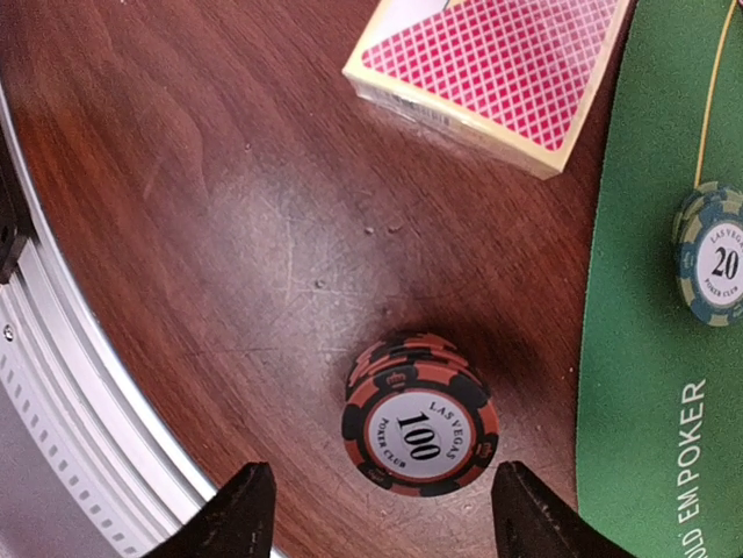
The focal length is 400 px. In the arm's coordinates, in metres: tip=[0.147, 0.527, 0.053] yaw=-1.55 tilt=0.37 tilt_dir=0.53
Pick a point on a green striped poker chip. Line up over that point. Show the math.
Green striped poker chip: pixel (711, 250)
Spot straight below the gripper: (385, 483)
Offset right in the picture ≈ 0.099 m
Offset up in the picture ≈ 0.060 m
Picture right, in the arm's axes = (cos(yaw), sin(yaw)) = (cos(-1.55), sin(-1.55)) = (0.021, -1.000)
Picture up, in the arm's axes = (-sin(yaw), cos(yaw)) = (1.000, 0.021)
Move = offset right × picture right + offset up × picture up = 0.099 × (0.021, -1.000) + 0.060 × (1.000, 0.021) = (0.062, -0.098) m
Target = tip + move = (0.147, 0.527) + (0.062, -0.098) = (0.209, 0.429) m
Length of the move = √(0.062² + (-0.098)²) = 0.116 m
Lined up before moving (within 0.02 m)? 0.116 ≥ 0.02, so no
